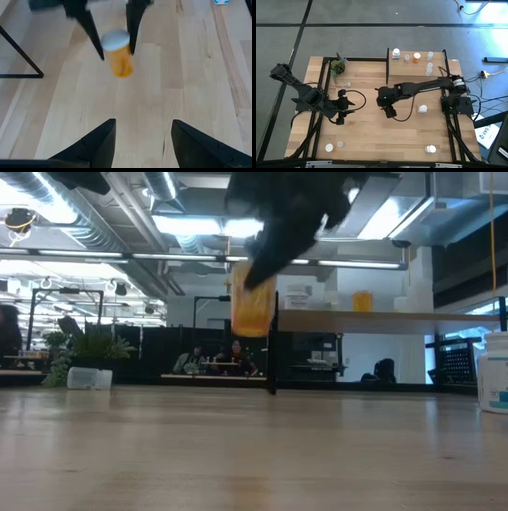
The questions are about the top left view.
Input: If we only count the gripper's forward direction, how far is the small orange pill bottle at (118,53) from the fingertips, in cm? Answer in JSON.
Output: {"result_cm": 15.4}
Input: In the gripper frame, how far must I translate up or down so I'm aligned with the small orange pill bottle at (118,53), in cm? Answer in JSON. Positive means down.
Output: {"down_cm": -3.1}
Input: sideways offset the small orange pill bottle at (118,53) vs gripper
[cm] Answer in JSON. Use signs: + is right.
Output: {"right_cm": -2.5}
